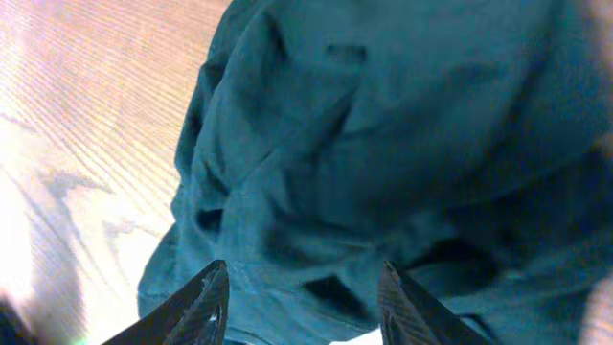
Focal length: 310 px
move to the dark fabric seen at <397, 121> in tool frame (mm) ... right by 45, then up by 30, then forward by 77
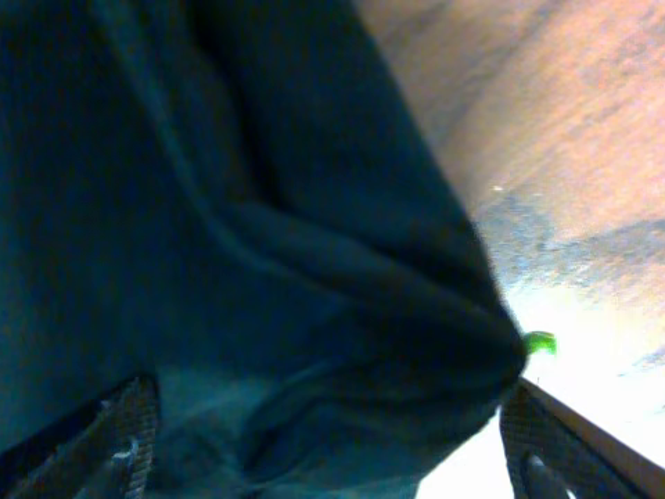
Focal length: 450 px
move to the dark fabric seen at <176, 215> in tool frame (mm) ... left by 28, then up by 42, then forward by 6
